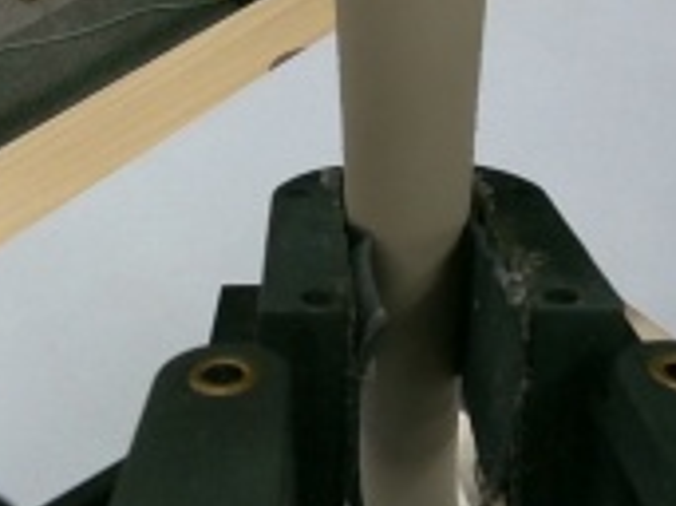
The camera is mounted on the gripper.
> Quick one: depth of the spatula handle at (405, 1)?
A) 2.1 in
B) 4.5 in
C) 3.1 in
C
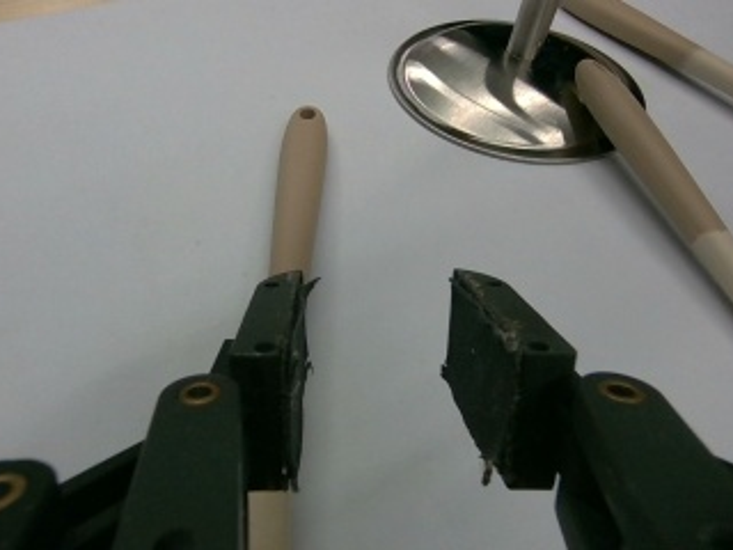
> Quick one: depth of the beige utensil handle at (296, 182)?
A) 8.4 in
B) 6.0 in
A
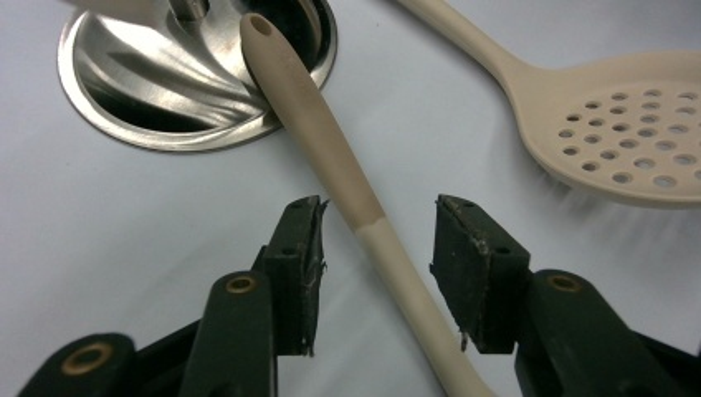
> Quick one: depth of the slotted spatula at (364, 205)?
A) 3.0 in
B) 5.7 in
C) 21.3 in
D) 11.0 in
B
